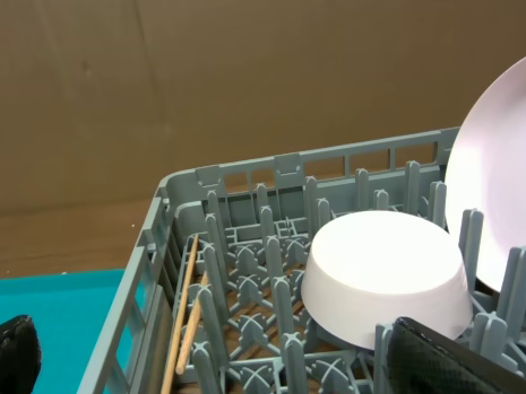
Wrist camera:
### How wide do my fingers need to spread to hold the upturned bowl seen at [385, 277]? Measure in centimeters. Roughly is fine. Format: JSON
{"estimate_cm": 11}

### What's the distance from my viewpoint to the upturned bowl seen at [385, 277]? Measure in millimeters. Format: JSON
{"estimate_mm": 234}

